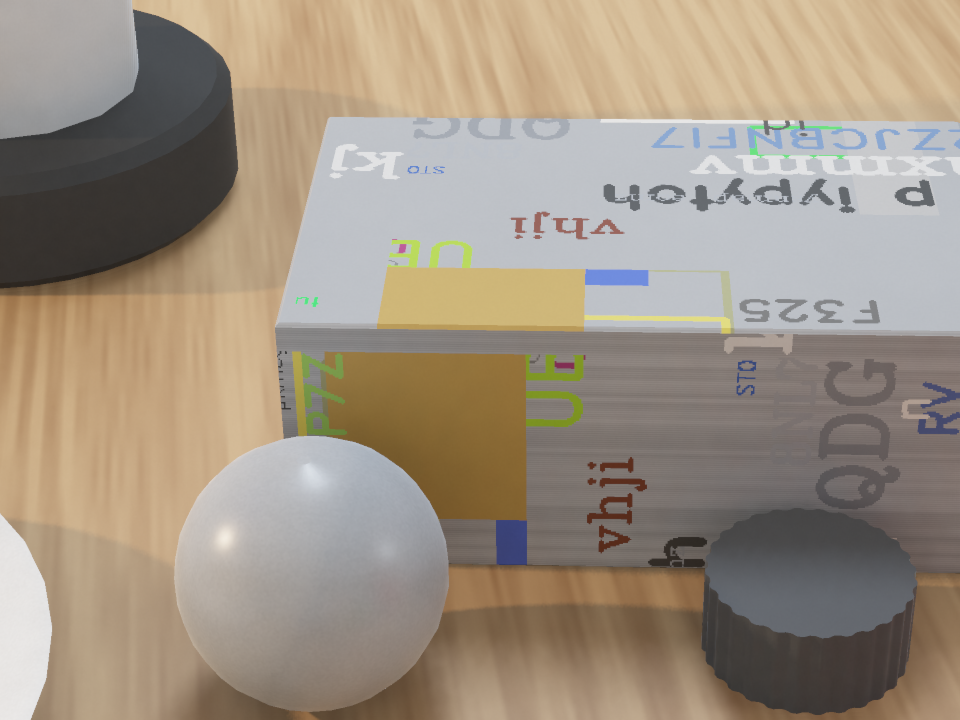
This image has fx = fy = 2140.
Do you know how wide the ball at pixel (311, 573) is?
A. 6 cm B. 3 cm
A

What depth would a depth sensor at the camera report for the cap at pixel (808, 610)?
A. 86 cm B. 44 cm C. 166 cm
B

